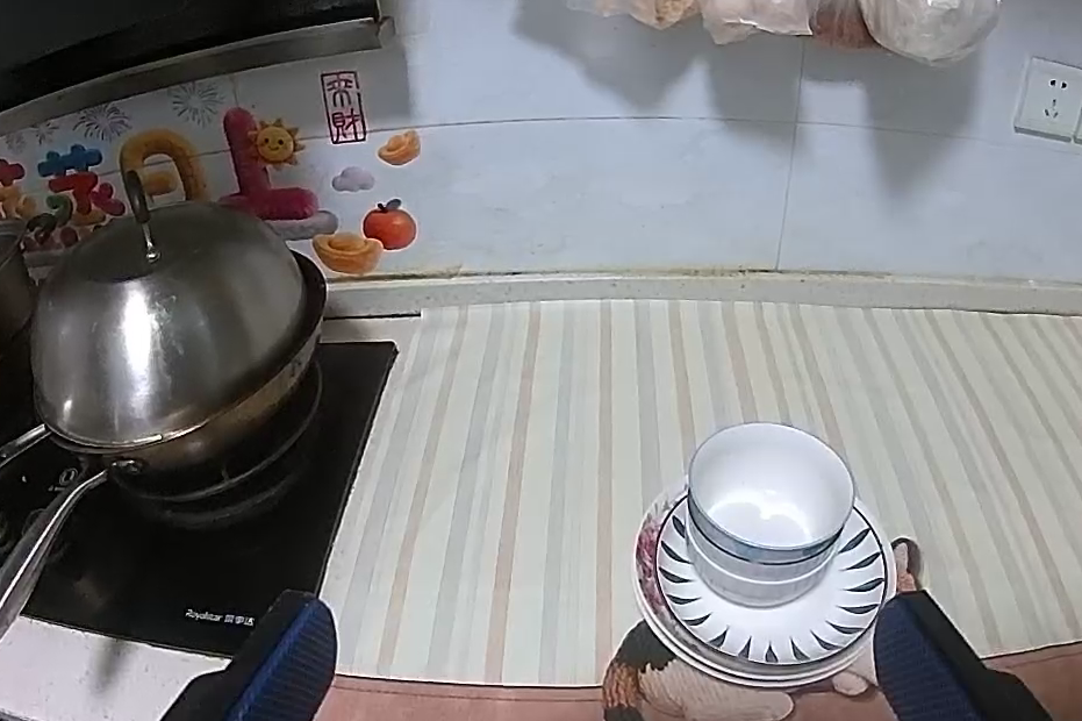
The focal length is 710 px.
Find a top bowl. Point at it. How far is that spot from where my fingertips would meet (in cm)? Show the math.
Where the fingertips would meet: pixel (595, 576), depth ≈ 13.1 cm
Top bowl: pixel (773, 499), depth ≈ 52.6 cm
Ahead = object depth − fingertip depth = 52.6 − 13.1 = 39.5 cm
Right of the fingertips ≈ 13.5 cm
Down from the fingertips ≈ 4.7 cm
Distance = √(ahead² + right² + down²) = √(39.5² + 13.5² + 4.7²) = 42.0 cm
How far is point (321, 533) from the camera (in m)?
0.597
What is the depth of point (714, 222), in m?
0.789
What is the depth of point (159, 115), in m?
0.669
